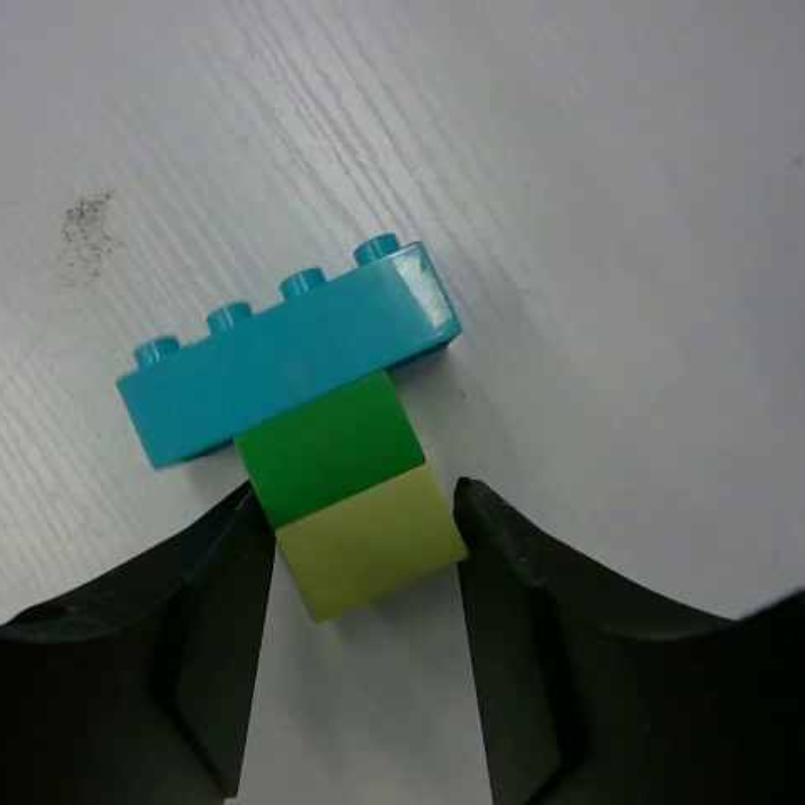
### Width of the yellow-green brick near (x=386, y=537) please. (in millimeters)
19 mm

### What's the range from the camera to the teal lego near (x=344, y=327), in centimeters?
12.3 cm

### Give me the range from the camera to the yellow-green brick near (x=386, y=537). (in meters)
0.123 m

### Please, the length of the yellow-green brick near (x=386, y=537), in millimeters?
31 mm

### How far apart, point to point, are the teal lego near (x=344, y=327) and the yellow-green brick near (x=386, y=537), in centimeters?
4.0 cm

